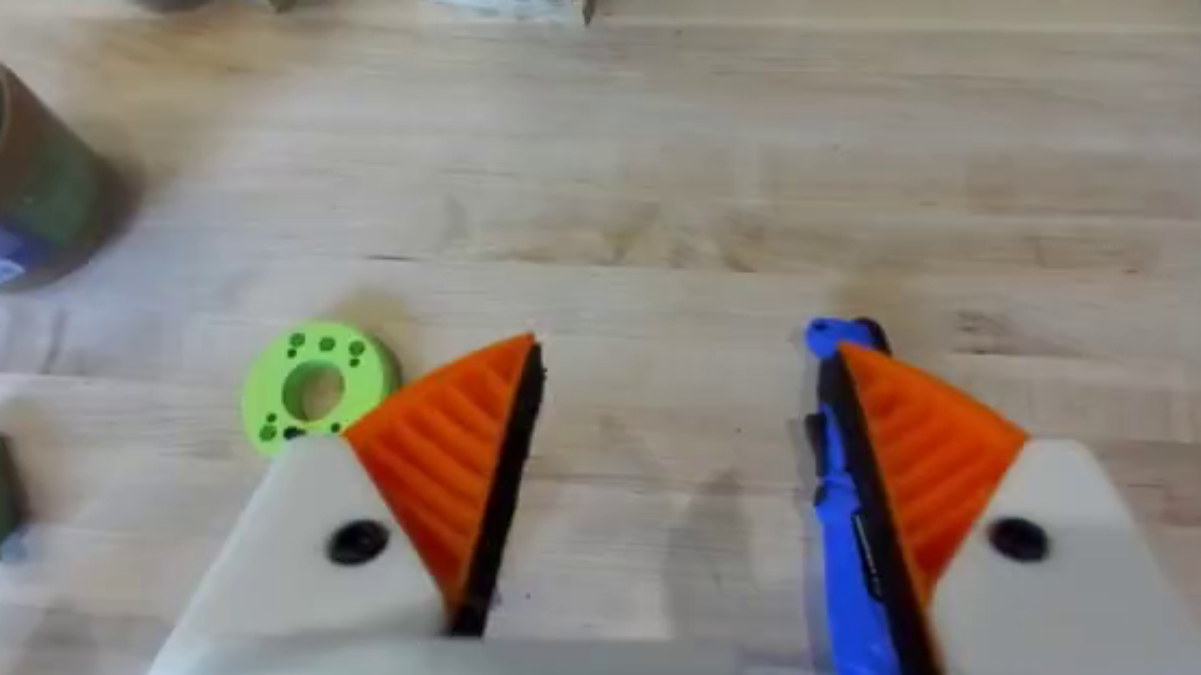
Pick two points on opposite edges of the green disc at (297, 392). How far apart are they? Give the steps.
Actual size ≈ 9.2 cm
Opposite edges: (246, 431), (374, 335)
Size in pixels = √((374 - 246)² + (431 - 335)²) = 160 px
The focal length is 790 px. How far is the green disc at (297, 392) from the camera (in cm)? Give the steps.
Depth = focal length × actual size / size in pixels = 790 × 9.2 / 160 = 45.4 cm
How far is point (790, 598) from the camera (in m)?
0.43
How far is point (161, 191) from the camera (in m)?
0.55
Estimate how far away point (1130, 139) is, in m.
0.50
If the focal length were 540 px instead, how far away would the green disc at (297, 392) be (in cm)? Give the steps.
Depth = focal length × actual size / size in pixels = 540 × 9.2 / 160 = 31.1 cm
